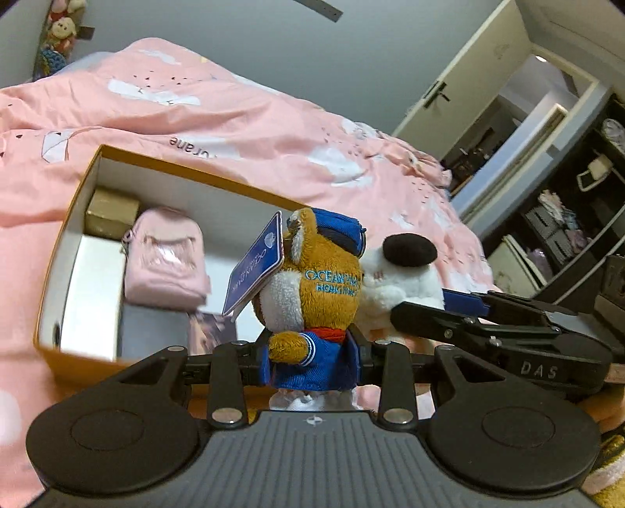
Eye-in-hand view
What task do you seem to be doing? Picking up a plush toy
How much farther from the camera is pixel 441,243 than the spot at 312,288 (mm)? 703 millimetres.
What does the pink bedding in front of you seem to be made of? Soft fabric
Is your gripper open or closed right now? It is closed around a plush toy.
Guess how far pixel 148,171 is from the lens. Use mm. 272 millimetres.
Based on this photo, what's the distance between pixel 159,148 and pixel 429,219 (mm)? 809 millimetres.
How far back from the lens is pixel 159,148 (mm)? 413 millimetres.
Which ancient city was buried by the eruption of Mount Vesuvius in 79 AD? Pompeii was buried by that eruption.
